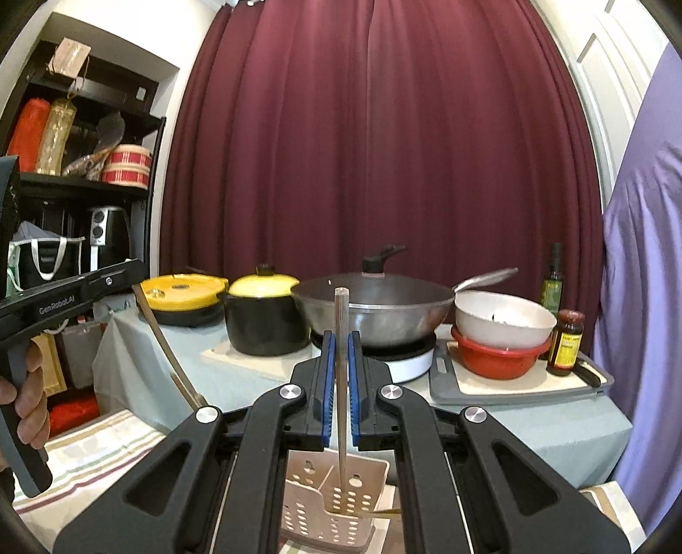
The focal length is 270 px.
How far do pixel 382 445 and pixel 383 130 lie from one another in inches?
35.47

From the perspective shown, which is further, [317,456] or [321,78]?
[321,78]

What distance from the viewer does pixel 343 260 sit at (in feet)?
3.096

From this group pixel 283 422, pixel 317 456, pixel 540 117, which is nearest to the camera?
pixel 283 422

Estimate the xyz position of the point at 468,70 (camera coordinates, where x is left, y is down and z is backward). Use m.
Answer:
(-0.456, -0.739, -0.668)

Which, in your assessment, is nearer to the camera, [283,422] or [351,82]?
[283,422]

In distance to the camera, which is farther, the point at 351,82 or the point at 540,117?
the point at 351,82

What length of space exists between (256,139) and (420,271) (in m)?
0.801

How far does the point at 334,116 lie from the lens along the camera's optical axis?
2.808 feet

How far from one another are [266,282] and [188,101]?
3.626 ft

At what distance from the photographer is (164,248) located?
102.4 centimetres

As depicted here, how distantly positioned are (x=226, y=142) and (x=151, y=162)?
356 millimetres

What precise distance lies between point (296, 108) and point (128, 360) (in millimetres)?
1042

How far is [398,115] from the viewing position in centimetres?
76.1

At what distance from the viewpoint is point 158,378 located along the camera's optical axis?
1.691 ft

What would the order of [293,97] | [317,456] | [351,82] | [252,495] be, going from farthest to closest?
[293,97] > [351,82] > [317,456] > [252,495]

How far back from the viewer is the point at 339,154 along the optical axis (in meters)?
0.884

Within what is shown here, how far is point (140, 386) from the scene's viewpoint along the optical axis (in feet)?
1.805

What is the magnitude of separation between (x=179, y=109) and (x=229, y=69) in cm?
31.6

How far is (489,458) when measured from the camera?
0.050 m

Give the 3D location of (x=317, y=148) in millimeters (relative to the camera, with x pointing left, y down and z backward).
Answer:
(82, -456, -874)

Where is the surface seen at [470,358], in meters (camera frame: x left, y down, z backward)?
(-0.245, 0.156, -0.452)

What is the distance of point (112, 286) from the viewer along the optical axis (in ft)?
0.446
